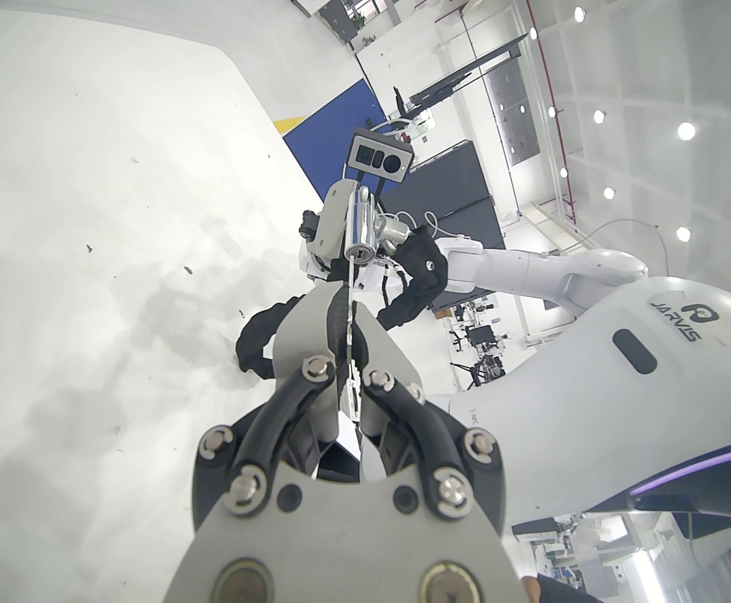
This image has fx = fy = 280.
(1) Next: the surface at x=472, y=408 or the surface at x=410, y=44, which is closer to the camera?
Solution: surface at x=472, y=408
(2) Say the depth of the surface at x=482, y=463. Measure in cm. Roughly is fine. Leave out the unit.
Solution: 7
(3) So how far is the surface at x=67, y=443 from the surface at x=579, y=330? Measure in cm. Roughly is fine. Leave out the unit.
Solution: 58
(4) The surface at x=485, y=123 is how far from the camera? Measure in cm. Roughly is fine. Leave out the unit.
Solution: 532
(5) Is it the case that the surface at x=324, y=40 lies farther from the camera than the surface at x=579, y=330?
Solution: Yes.
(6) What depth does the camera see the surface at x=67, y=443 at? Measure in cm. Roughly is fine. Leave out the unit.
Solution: 17
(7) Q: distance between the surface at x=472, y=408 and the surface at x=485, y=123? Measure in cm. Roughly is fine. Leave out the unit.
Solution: 671
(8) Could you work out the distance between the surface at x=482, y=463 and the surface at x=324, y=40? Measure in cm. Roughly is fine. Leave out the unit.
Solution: 646
